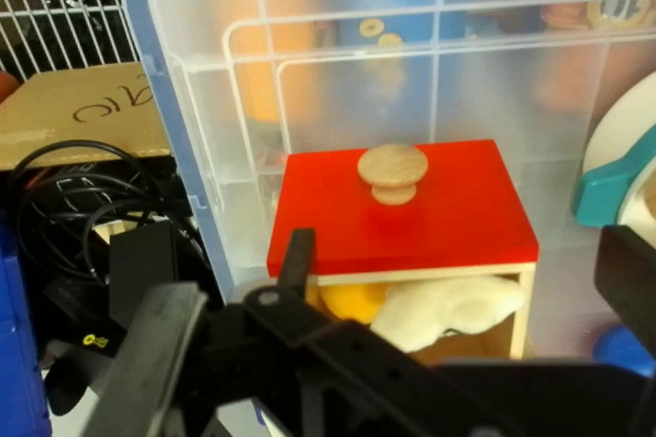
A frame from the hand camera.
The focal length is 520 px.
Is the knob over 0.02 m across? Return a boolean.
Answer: True
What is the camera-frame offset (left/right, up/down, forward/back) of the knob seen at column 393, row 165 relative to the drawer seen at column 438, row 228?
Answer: Left 0.019 m, up 0.028 m, forward 0.008 m
